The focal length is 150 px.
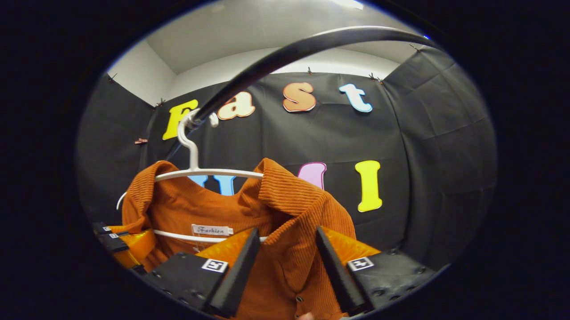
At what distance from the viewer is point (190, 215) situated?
0.493ft

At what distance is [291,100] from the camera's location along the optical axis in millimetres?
742

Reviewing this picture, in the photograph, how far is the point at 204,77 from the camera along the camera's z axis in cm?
101.2

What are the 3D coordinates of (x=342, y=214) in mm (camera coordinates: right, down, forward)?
(70, 72, 159)

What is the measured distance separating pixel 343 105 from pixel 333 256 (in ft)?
2.81

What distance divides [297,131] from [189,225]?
0.65m

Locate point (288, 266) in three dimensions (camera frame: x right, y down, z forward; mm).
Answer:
(3, 145, 133)

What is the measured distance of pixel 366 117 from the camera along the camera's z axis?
713 millimetres

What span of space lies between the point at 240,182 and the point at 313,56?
172.7cm

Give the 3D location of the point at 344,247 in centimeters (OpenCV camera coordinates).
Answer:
(4.5, 7.3, 8.6)

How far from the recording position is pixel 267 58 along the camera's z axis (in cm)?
7.9

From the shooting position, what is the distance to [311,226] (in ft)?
0.43

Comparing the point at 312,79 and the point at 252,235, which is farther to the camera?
the point at 312,79

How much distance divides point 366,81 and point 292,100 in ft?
2.24

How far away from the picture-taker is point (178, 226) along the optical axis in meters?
0.13

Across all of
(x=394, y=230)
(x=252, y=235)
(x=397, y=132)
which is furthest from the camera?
(x=397, y=132)

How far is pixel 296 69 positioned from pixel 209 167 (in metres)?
0.98

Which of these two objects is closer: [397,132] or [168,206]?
[168,206]

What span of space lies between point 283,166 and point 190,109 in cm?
77.7

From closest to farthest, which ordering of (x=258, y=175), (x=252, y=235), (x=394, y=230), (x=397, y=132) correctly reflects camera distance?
(x=252, y=235) < (x=258, y=175) < (x=394, y=230) < (x=397, y=132)

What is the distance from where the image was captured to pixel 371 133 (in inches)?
27.06

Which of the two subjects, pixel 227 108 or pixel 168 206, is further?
pixel 227 108

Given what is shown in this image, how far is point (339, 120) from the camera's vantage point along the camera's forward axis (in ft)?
2.31
